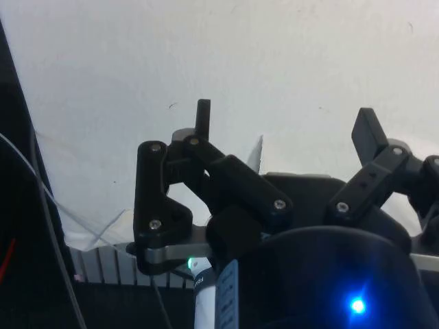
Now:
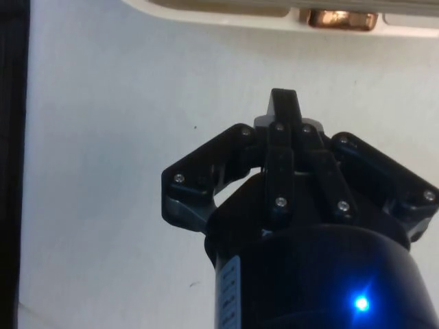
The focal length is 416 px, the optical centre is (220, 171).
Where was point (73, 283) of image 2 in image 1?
[73, 116]
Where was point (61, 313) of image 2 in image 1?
[72, 143]
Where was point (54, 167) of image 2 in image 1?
[22, 13]
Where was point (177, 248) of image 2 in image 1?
[148, 75]
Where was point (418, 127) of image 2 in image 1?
out of view
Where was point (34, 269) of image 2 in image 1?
[38, 108]
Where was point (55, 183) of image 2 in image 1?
[28, 28]
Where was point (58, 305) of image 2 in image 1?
[68, 136]
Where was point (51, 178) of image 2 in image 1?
[24, 24]
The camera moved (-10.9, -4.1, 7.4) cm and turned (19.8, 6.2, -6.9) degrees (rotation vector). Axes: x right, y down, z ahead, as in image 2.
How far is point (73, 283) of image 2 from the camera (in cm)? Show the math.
In image 1: (73, 116)
Lens distortion: small
With the camera's turn undone = (73, 116) rotated by (-19.8, -6.2, 6.9) degrees = (18, 241)
Parallax in x = 18 − 73 = -55 px
Pixels from centre = 18 − 220 = -202 px
Depth = (focal length × move right − pixels from centre × move ahead) / parallax = (416 × (-10.9) − (-202) × 7.4) / (-55) = (-4534.4 − (-1494.8)) / (-55) = -3039.6 / (-55) = 55.3 cm
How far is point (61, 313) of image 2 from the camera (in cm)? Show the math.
In image 1: (72, 143)
Lens distortion: small
With the camera's turn undone = (72, 143) rotated by (-19.8, -6.2, 6.9) degrees = (9, 269)
Parallax in x = 9 − 61 = -52 px
Pixels from centre = 9 − 220 = -211 px
Depth = (focal length × move right − pixels from centre × move ahead) / parallax = (416 × (-10.9) − (-211) × 7.4) / (-52) = (-4534.4 − (-1561.4)) / (-52) = -2973 / (-52) = 57.2 cm
